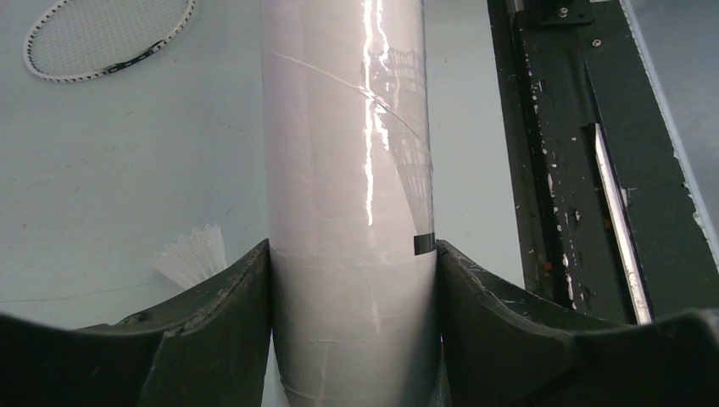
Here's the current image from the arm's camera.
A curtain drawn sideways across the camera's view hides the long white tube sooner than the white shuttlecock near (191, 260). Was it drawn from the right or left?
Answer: right
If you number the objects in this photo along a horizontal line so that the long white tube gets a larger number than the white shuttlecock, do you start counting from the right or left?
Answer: left
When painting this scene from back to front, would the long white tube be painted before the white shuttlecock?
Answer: no
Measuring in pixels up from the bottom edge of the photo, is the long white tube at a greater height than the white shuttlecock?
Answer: yes
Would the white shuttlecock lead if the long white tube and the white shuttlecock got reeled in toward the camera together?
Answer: no
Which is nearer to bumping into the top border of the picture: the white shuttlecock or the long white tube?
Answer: the long white tube
